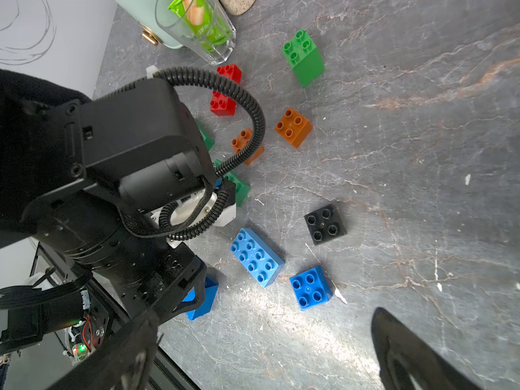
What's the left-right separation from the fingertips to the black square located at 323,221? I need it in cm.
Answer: right 5.9cm
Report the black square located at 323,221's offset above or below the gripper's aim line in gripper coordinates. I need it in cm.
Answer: down 3.5cm
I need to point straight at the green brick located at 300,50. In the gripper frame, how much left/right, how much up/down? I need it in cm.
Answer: right 3.7cm; up 11.2cm
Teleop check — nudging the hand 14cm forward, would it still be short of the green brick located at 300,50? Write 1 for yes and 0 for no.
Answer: 1
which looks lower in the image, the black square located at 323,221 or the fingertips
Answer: the fingertips
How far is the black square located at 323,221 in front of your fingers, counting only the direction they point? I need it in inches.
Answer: approximately 5.0in
